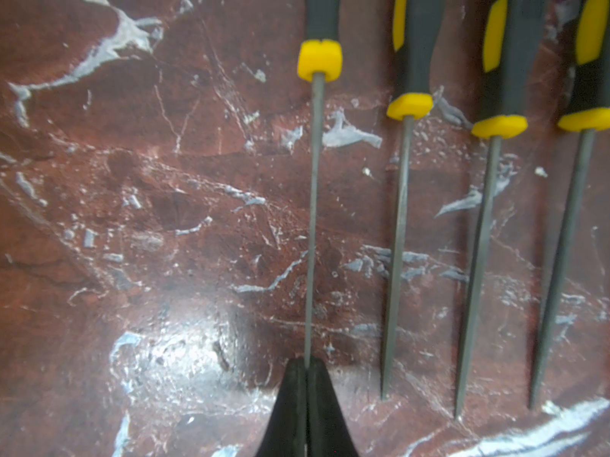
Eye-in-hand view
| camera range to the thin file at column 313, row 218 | 10.2 centimetres |
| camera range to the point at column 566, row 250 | 10.8 centimetres |
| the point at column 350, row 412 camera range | 11.6 centimetres |
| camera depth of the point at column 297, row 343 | 11.2 centimetres |
